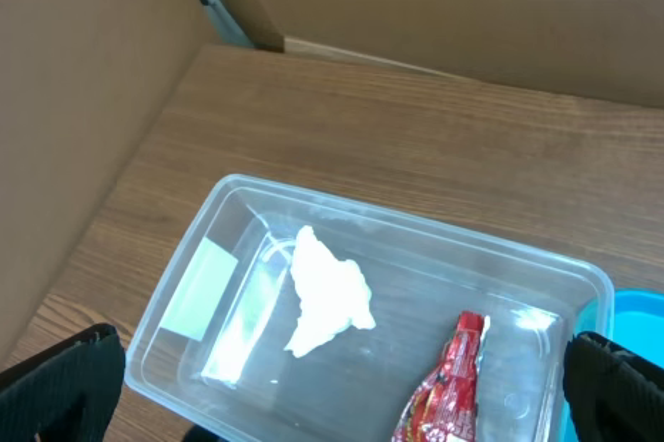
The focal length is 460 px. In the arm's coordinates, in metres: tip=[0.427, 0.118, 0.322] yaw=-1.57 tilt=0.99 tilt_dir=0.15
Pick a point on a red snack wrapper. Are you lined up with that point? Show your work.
Red snack wrapper: pixel (441, 408)
Spot straight below the gripper: (425, 422)
Gap right in the image ≈ 0.012 m
Gap up in the image ≈ 0.009 m
Image right, in the arm's axes = (cos(yaw), sin(yaw)) = (cos(-1.57), sin(-1.57)) = (0.001, -1.000)
Image up, in the arm's axes = (-sin(yaw), cos(yaw)) = (1.000, 0.001)
Move = gap right · image right + gap up · image up = 0.012 · (0.001, -1.000) + 0.009 · (1.000, 0.001) = (0.009, -0.012) m
Goal = tip + move = (0.427, 0.118) + (0.009, -0.012) = (0.436, 0.106) m
Distance to move = √(0.009² + (-0.012)²) = 0.015 m
Lined up (within 0.02 m)? 0.015 < 0.02, so yes
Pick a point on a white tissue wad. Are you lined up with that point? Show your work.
White tissue wad: pixel (331, 285)
Spot straight below the gripper: (425, 422)
Gap right in the image ≈ -0.072 m
Gap up in the image ≈ 0.103 m
Image right, in the arm's axes = (cos(yaw), sin(yaw)) = (cos(-1.57), sin(-1.57)) = (0.001, -1.000)
Image up, in the arm's axes = (-sin(yaw), cos(yaw)) = (1.000, 0.001)
Move = gap right · image right + gap up · image up = -0.072 · (0.001, -1.000) + 0.103 · (1.000, 0.001) = (0.103, 0.072) m
Goal = tip + move = (0.427, 0.118) + (0.103, 0.072) = (0.530, 0.190) m
Distance to move = √(0.103² + 0.072²) = 0.126 m
Lined up (within 0.02 m)? 0.126 ≥ 0.02, so no
